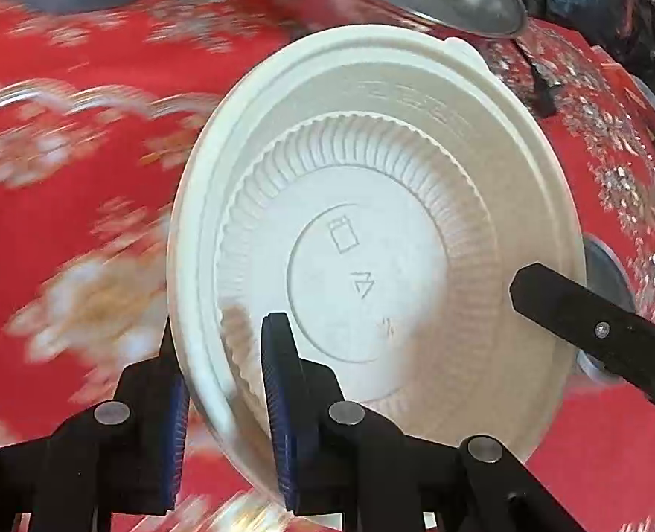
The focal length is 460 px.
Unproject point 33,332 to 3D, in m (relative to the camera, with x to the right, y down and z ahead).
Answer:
(-0.128, 0.033, 0.172)

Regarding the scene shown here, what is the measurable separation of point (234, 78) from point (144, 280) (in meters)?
0.155

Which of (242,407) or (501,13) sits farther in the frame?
(501,13)

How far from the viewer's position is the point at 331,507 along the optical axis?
0.075m

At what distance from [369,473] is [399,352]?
96mm

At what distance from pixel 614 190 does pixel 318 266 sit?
0.419 metres

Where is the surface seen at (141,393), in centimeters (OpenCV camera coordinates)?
(-3.6, 2.6, 8.3)

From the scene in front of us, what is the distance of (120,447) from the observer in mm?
71

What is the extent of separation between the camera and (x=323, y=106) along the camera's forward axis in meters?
0.144

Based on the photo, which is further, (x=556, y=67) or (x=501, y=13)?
(x=556, y=67)

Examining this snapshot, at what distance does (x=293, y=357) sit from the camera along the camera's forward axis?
0.101m

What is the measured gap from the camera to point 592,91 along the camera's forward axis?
0.514 metres

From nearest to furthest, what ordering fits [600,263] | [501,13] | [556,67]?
[600,263] < [501,13] < [556,67]

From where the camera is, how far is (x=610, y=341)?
4.98 inches

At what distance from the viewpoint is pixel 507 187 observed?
167 millimetres

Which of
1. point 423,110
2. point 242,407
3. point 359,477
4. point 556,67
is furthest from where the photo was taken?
point 556,67

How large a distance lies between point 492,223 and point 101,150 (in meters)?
0.199

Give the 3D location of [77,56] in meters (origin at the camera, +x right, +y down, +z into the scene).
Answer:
(-0.157, -0.135, 0.242)

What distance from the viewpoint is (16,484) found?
5.8cm

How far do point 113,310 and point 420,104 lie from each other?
157 mm

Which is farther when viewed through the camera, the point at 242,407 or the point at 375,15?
the point at 375,15

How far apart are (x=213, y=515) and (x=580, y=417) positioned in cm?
24.7

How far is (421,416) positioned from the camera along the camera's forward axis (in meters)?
0.160
